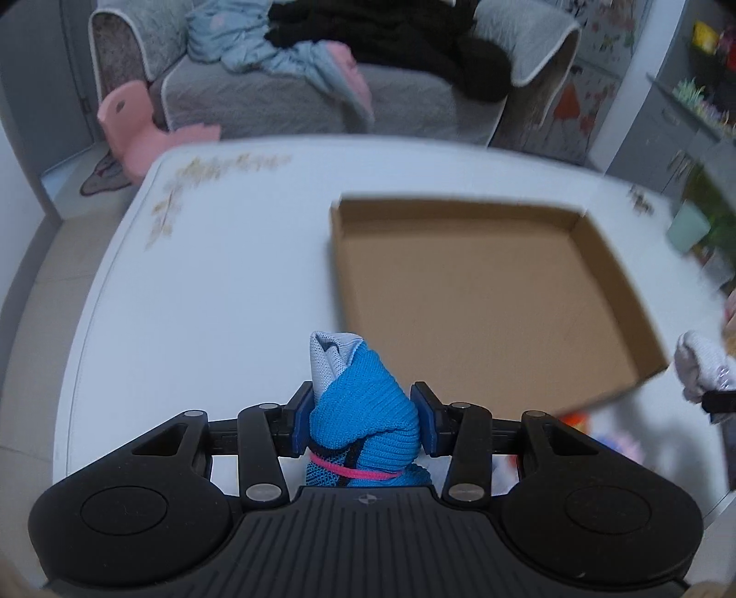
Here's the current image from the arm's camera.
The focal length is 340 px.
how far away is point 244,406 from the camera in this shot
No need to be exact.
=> 25 centimetres
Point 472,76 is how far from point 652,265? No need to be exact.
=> 78 centimetres
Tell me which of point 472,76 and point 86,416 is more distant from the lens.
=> point 472,76
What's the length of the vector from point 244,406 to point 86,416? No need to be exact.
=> 16 centimetres
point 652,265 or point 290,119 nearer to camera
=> point 652,265
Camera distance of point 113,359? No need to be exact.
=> 26 centimetres
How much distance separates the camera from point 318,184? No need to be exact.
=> 40 centimetres
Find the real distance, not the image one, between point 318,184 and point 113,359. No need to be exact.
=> 31 centimetres
